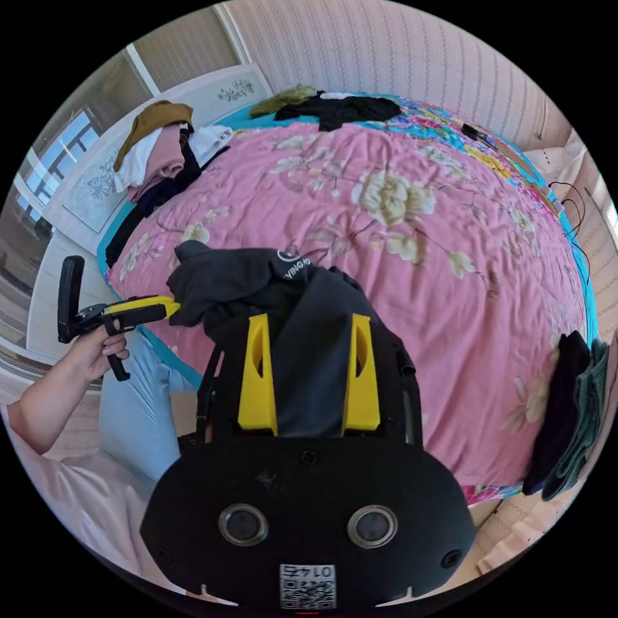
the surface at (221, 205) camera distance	31.0 cm.
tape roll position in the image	No tape roll visible.
